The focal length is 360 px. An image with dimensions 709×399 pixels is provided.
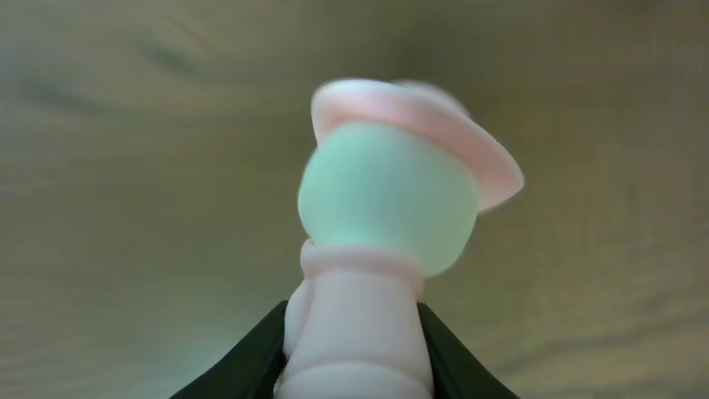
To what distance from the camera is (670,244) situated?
9.20 inches

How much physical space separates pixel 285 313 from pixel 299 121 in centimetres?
17.1

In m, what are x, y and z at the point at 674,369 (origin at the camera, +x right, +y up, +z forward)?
(0.205, -0.109, 0.227)

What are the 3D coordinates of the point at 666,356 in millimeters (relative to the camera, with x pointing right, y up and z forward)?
(201, -101, 227)

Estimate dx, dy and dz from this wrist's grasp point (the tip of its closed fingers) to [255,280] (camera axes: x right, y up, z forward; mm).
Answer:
(-61, -18, 135)

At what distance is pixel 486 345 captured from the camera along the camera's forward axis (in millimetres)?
227

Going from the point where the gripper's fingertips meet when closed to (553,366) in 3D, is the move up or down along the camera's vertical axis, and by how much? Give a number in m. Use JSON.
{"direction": "down", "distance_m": 0.072}

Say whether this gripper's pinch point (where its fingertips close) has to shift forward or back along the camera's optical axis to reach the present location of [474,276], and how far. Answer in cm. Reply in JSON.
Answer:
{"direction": "forward", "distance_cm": 13.6}

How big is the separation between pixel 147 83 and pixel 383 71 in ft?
0.521

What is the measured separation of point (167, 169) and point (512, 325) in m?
0.245

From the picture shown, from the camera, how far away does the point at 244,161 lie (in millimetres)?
236

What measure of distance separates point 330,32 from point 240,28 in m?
0.061

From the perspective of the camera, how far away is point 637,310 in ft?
0.754

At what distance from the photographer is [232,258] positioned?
0.756ft

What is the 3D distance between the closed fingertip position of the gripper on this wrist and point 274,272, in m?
0.144

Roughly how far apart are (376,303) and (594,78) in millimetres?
250

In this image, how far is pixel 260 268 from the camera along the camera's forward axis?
0.755 feet

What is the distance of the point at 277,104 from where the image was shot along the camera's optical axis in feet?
0.785

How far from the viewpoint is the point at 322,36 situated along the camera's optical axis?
0.244 metres

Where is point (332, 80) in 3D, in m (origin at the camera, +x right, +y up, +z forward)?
(-0.012, 0.079, 0.241)

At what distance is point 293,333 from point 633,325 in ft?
0.820

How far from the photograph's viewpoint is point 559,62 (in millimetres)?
243
